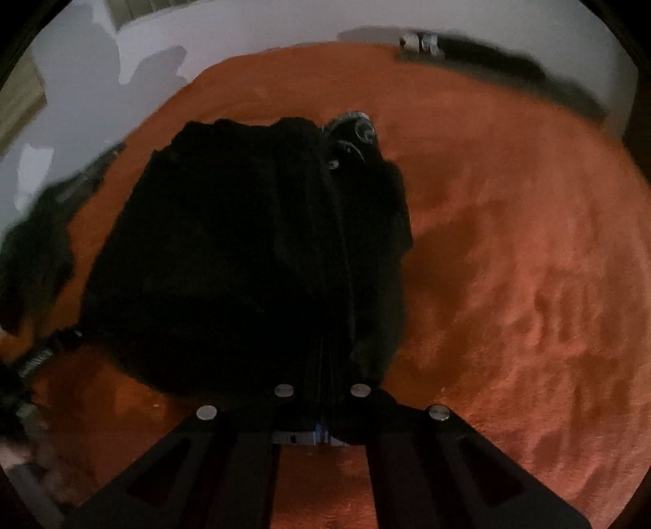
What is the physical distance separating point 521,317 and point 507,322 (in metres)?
0.013

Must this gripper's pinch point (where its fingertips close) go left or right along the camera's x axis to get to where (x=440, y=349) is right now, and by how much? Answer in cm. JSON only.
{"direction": "right", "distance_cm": 6.7}

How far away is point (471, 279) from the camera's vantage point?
14.4 cm

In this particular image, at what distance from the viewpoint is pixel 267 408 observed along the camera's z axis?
68mm

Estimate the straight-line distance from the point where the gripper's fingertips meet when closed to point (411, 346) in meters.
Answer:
0.050

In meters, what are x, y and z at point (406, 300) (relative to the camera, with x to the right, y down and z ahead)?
(0.051, 0.016, 0.146)

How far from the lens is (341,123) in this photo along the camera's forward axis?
0.621 feet

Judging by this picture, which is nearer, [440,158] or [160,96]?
[440,158]

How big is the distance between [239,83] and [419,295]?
543 mm

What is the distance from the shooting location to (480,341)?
12.5cm

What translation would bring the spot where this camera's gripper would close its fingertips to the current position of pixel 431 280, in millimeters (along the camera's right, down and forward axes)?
(68, -32, 19)

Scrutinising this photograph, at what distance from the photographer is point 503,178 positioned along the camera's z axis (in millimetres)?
179

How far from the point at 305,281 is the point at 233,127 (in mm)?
131

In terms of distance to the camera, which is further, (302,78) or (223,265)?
(302,78)

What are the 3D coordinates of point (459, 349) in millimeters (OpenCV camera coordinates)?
(80, 44, 126)

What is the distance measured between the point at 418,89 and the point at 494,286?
301mm

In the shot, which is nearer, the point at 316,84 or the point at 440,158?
the point at 440,158

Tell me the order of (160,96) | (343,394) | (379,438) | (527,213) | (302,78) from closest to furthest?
(379,438) < (343,394) < (527,213) < (302,78) < (160,96)

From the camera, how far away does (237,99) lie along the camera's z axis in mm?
335

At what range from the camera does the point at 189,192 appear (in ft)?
0.436

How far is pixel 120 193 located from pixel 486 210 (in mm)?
444

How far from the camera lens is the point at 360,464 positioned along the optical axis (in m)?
0.111

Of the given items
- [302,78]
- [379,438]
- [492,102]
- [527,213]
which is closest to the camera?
[379,438]

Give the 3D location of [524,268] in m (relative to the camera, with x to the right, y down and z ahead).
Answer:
(0.146, -0.004, 0.137)

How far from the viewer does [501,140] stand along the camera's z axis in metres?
0.203

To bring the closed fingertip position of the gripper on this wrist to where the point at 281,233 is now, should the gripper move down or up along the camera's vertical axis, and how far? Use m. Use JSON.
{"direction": "up", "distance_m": 0.058}
